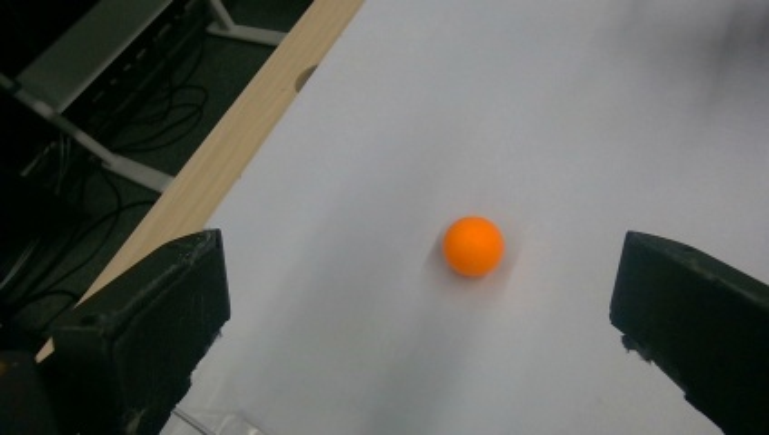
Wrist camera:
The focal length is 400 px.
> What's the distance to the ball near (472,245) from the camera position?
25.3 centimetres
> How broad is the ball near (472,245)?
4.1 centimetres
